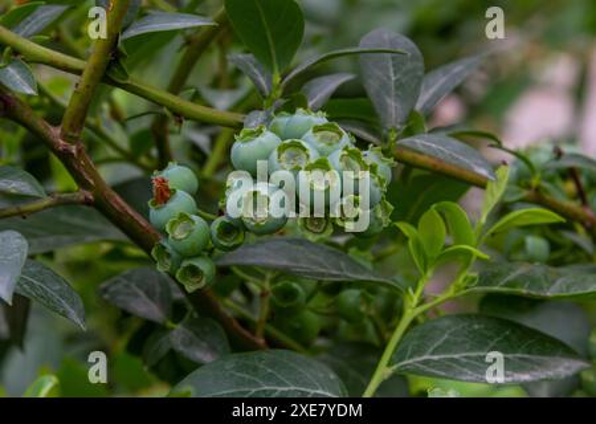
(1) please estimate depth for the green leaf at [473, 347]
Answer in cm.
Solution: ~39.2 centimeters
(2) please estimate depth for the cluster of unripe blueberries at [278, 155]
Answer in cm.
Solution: ~35.5 centimeters
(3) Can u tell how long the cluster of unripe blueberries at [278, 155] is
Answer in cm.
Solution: ~5.5 centimeters
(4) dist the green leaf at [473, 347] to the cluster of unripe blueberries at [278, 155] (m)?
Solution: ~0.075 meters
